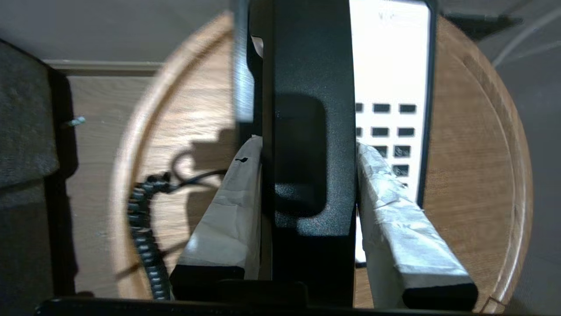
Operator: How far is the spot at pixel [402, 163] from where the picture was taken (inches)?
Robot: The camera is 8.8in from the spot at pixel [402, 163].
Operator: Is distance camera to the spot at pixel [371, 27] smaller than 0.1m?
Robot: No
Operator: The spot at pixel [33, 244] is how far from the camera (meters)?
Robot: I'd estimate 0.586m.
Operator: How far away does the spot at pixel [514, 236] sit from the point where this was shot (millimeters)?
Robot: Looks like 312mm.
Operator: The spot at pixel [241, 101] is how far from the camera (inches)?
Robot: It's 8.0in away.
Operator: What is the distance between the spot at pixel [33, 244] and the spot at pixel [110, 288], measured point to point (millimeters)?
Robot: I'd say 267mm.
